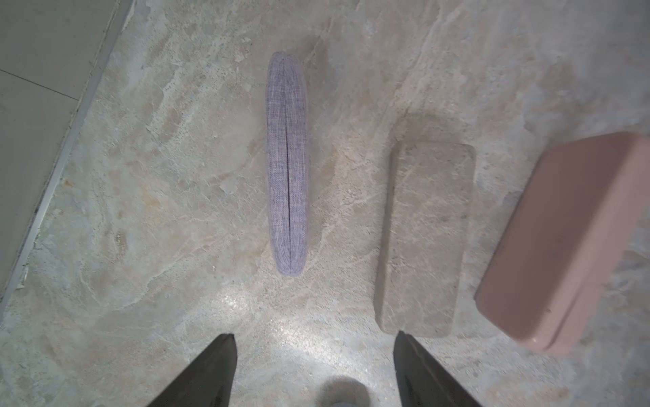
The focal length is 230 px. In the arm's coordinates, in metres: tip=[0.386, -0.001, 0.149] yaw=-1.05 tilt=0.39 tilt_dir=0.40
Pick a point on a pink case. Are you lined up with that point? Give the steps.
Pink case: at (585, 197)
Spot straight below the gripper: (309, 255)
Offset right in the image ~ 0.199 m
Offset up in the image ~ 0.055 m
Image right, in the arm's axes = (cos(yaw), sin(yaw)) = (cos(-1.05), sin(-1.05)) = (0.498, -0.867)
Image up, in the arm's axes = (-sin(yaw), cos(yaw)) = (0.867, 0.498)
Move = offset right * image right + offset up * image up = 0.199 * (0.498, -0.867) + 0.055 * (0.867, 0.498) = (0.147, -0.145) m
Target = tip + move = (0.386, -0.001) + (0.147, -0.145) = (0.533, -0.146) m
Length of the move = sqrt(0.147**2 + (-0.145)**2) = 0.206 m
Lined up (within 0.02 m)? 0.206 >= 0.02, so no
